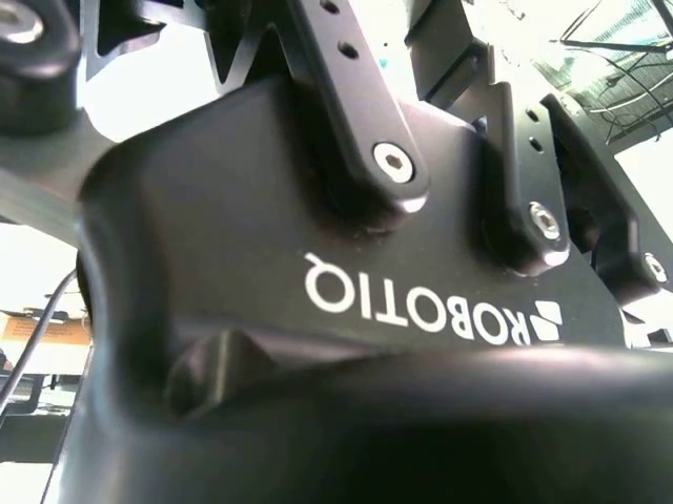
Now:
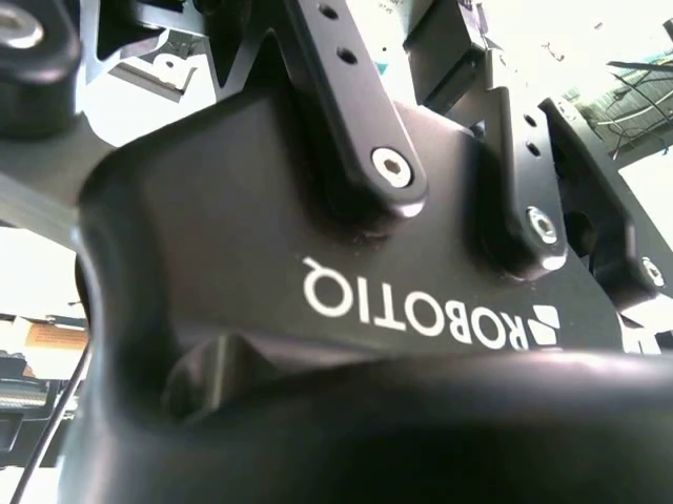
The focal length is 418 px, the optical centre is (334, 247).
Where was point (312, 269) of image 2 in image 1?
moved
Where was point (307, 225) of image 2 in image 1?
moved
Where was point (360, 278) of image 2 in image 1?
moved
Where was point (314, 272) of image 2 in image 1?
moved
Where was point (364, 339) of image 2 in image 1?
moved
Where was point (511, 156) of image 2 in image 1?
moved
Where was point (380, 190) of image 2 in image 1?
moved
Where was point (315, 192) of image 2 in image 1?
moved
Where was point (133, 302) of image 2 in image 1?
on the gripper
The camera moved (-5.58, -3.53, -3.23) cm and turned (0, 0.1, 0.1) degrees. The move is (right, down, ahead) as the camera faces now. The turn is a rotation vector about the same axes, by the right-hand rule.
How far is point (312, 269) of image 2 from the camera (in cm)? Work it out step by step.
Same point in image 1: it moved, so can't triangulate
Depth by eye ≈ 7.3 cm
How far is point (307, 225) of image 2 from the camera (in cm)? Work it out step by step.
Same point in image 1: it moved, so can't triangulate
Depth by eye ≈ 7.7 cm
